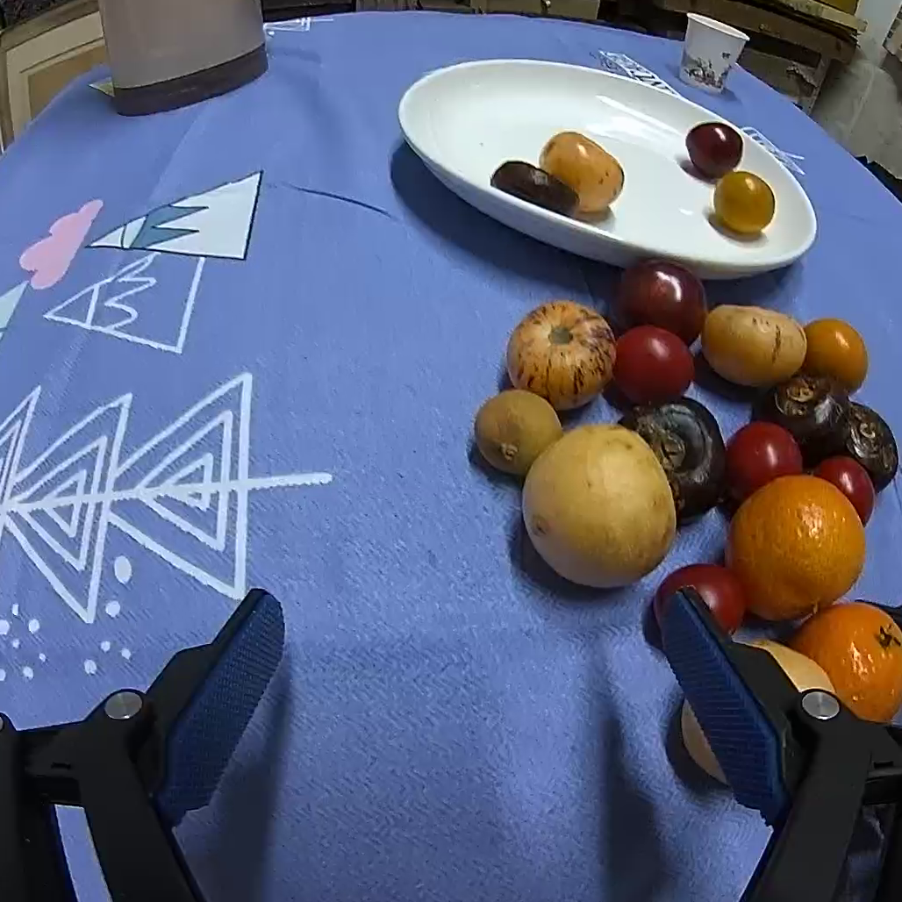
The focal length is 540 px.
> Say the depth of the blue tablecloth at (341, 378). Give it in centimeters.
The blue tablecloth at (341, 378) lies at roughly 19.8 cm from the camera.
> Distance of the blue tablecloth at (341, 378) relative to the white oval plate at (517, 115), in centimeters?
distance from the white oval plate at (517, 115) to the blue tablecloth at (341, 378) is roughly 25.5 cm
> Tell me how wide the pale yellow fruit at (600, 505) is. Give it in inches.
In reality, the pale yellow fruit at (600, 505) is 1.6 in wide.
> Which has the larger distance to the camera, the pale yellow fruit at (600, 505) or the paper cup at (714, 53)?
Ranking the pale yellow fruit at (600, 505) and the paper cup at (714, 53) by depth, the farther comes out as the paper cup.
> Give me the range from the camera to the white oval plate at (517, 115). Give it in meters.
The range from the camera to the white oval plate at (517, 115) is 0.325 m.
